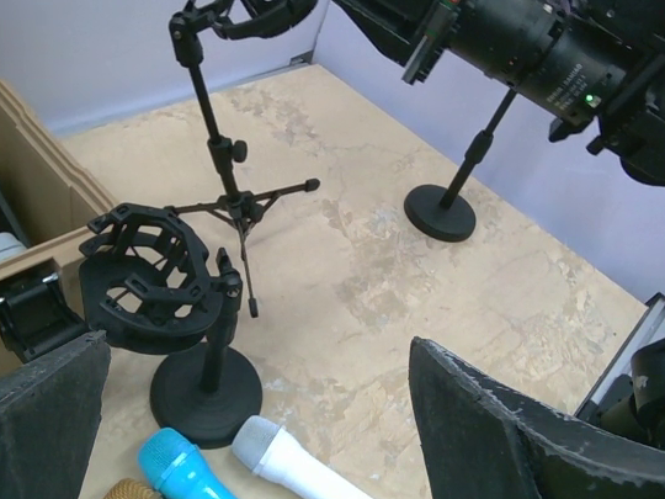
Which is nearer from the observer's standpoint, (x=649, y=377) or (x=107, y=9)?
(x=649, y=377)

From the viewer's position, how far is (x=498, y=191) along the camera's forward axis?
91.2cm

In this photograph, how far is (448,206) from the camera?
0.80m

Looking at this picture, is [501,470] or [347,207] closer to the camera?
[501,470]

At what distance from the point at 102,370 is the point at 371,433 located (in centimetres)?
44.3

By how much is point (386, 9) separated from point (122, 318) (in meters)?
0.25

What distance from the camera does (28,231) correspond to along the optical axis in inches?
21.08

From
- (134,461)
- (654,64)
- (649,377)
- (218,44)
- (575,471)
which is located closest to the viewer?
(575,471)

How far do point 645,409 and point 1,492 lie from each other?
0.57 m

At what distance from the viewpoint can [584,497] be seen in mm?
66

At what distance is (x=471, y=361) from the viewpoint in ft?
2.10

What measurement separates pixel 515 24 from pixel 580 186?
54.8 centimetres

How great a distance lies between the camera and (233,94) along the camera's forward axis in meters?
0.89

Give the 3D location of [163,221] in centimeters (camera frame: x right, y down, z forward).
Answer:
(-11.8, -2.0, 36.0)

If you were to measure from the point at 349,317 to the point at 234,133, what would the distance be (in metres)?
0.36

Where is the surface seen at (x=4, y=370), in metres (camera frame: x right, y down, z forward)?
(-0.284, 0.104, 0.430)

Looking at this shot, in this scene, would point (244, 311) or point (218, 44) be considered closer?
point (244, 311)

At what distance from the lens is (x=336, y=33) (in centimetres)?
101.4

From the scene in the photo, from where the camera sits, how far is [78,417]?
116 mm

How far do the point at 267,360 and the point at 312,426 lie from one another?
0.09 m

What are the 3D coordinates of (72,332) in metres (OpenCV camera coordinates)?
(-0.182, 0.057, 0.352)

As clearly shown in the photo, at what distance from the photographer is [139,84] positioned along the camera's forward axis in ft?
2.57

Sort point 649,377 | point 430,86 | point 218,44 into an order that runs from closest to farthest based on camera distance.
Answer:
point 649,377 → point 218,44 → point 430,86
